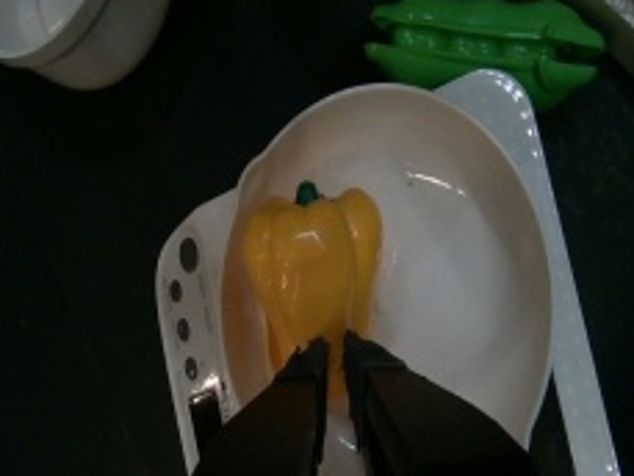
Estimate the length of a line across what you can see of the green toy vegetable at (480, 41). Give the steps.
Physical size ~ 8.9 cm
Edge pixels: (373, 21), (596, 64)
Apparent size = sqrt((596 - 373)**2 + (64 - 21)**2) = 227 px
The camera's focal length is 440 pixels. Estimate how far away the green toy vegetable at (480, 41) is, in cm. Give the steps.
Depth = focal length * physical size / apparent size = 440 * 8.9 / 227 = 17.3 cm
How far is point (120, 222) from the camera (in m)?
0.249
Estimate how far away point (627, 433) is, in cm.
17.8
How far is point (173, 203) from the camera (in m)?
0.240
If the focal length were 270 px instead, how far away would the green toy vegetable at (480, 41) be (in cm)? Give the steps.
Depth = focal length * physical size / apparent size = 270 * 8.9 / 227 = 10.6 cm
